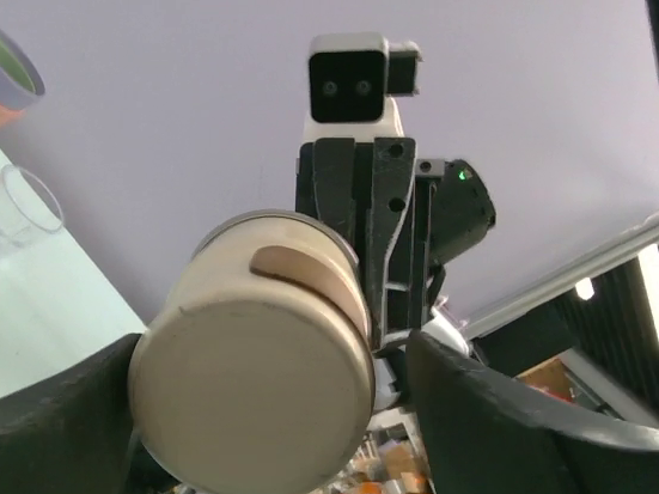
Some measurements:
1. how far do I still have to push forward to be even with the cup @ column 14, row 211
roughly 28.9 centimeters
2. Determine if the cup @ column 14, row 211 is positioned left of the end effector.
yes
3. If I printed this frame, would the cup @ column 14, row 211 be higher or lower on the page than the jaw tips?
higher
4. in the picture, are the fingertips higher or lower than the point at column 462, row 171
lower
